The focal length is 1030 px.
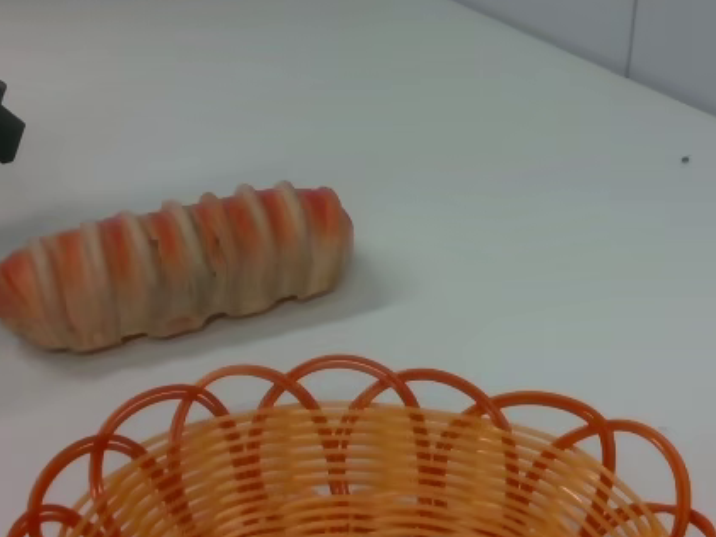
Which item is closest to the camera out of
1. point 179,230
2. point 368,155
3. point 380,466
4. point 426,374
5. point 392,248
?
point 380,466

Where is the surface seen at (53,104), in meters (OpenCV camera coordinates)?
(-0.188, -0.102, 0.649)

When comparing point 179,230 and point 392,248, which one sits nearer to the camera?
point 179,230

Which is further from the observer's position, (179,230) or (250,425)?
(179,230)

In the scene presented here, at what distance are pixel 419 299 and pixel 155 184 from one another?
0.589 feet

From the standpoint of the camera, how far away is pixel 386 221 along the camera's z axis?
0.501 meters

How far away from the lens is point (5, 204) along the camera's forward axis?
0.531m

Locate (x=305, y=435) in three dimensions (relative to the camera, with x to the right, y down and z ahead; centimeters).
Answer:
(-1.6, 5.1, 31.5)

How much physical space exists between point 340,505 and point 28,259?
0.560 ft

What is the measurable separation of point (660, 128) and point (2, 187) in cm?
36.4

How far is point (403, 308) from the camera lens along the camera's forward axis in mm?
434

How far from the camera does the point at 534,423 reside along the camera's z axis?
14.23 inches

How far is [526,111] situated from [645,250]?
176 mm

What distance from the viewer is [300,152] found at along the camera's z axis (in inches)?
22.67

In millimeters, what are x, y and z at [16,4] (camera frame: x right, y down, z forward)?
(-273, -212, 838)

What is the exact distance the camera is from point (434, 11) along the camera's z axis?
0.796 m

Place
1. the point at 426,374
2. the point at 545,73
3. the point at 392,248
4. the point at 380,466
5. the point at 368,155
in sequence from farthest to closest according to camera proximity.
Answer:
the point at 545,73 > the point at 368,155 > the point at 392,248 > the point at 426,374 > the point at 380,466

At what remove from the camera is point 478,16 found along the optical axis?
2.562ft

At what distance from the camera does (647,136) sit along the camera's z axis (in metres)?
0.577

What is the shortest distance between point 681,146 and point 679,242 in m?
0.110

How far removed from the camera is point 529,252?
0.471 meters

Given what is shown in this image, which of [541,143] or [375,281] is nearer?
[375,281]

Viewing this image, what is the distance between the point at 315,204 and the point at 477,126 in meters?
0.192
